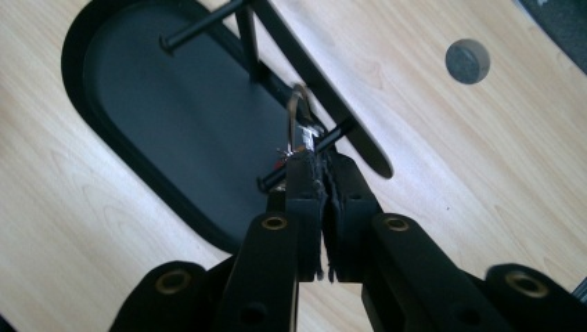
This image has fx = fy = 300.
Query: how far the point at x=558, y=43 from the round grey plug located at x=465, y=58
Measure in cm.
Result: Estimated: 10 cm.
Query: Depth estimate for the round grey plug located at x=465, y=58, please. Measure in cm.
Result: 32 cm or so.
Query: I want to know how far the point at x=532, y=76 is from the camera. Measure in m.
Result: I'd estimate 0.32 m.
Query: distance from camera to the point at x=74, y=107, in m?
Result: Somewhere near 0.30 m.
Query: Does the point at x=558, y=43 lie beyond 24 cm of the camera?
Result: Yes
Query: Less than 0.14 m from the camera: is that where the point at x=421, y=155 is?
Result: No
